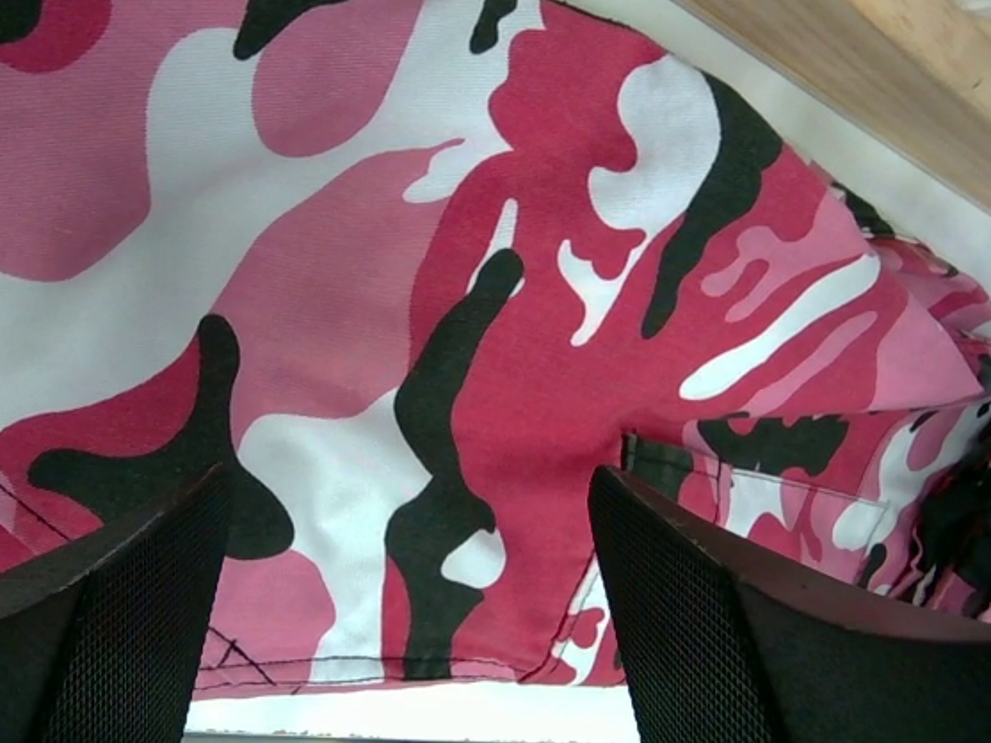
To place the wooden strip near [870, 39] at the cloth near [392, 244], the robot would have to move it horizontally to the left in the image.
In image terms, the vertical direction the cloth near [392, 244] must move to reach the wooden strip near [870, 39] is up.
